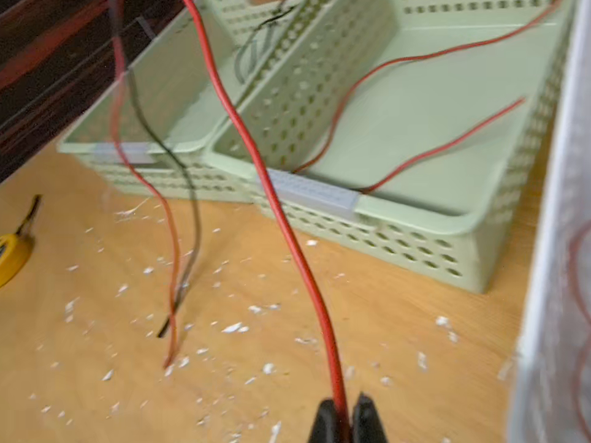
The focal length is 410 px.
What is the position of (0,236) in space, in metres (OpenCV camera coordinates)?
(-0.361, 0.013, 0.560)

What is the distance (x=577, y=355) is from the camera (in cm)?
19.7

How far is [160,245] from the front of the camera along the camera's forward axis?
0.41 meters

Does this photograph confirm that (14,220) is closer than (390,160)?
No

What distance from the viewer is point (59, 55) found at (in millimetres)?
722

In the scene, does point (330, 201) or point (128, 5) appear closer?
point (330, 201)

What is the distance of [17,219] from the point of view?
56.9cm

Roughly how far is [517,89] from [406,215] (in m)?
0.20

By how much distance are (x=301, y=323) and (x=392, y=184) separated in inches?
4.73

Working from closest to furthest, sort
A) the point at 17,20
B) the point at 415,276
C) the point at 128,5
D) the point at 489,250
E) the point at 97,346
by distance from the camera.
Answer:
the point at 489,250, the point at 415,276, the point at 97,346, the point at 17,20, the point at 128,5

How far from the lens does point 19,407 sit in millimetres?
365

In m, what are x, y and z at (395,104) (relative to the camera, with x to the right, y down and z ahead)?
(0.096, -0.104, 0.371)

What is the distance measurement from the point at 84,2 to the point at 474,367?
0.80m

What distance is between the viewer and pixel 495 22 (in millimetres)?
371

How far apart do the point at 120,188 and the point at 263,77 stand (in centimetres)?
21.8

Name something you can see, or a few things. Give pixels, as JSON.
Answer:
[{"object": "orange-red cable", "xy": [249, 142]}]

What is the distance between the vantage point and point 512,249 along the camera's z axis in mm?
246

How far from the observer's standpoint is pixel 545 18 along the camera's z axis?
0.34 m
